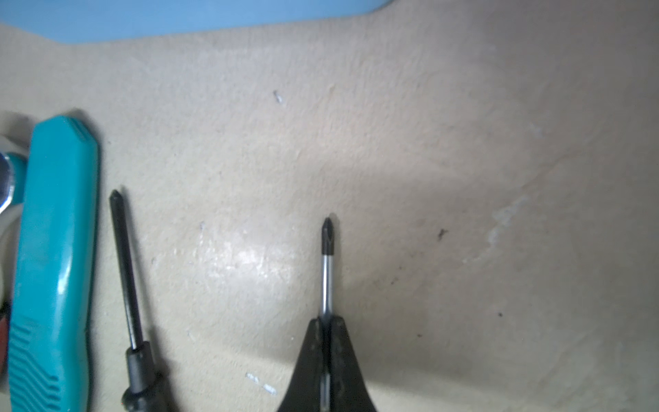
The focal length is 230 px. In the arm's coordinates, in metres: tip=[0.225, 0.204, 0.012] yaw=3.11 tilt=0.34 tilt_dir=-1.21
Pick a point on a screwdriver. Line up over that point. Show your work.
Screwdriver: at (142, 398)
Where the gripper would land: (324, 329)
Gap right in the image ≈ -0.078 m
Gap up in the image ≈ -0.028 m
Image right, in the arm's axes = (cos(yaw), sin(yaw)) = (cos(3.11), sin(3.11)) = (-1.000, 0.032)
Image up, in the arm's axes = (-sin(yaw), cos(yaw)) = (-0.032, -1.000)
Move = gap right · image right + gap up · image up = -0.078 · (-1.000, 0.032) + (-0.028) · (-0.032, -1.000) = (0.079, 0.026) m
Goal = tip + move = (0.225, 0.204) + (0.079, 0.026) = (0.304, 0.230) m
Length of the move = √(0.079² + 0.026²) = 0.083 m
Lined up before moving (within 0.02 m)? 0.083 ≥ 0.02, so no
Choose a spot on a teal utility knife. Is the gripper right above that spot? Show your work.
Teal utility knife: at (58, 318)
Where the gripper would land: (324, 329)
Gap right in the image ≈ -0.115 m
Gap up in the image ≈ 0.003 m
Image right, in the arm's axes = (cos(yaw), sin(yaw)) = (cos(3.11), sin(3.11)) = (-1.000, 0.032)
Image up, in the arm's axes = (-sin(yaw), cos(yaw)) = (-0.032, -1.000)
Move = gap right · image right + gap up · image up = -0.115 · (-1.000, 0.032) + 0.003 · (-0.032, -1.000) = (0.115, -0.007) m
Goal = tip + move = (0.225, 0.204) + (0.115, -0.007) = (0.340, 0.197) m
Length of the move = √(0.115² + (-0.007)²) = 0.115 m
Lined up (within 0.02 m)? 0.115 ≥ 0.02, so no
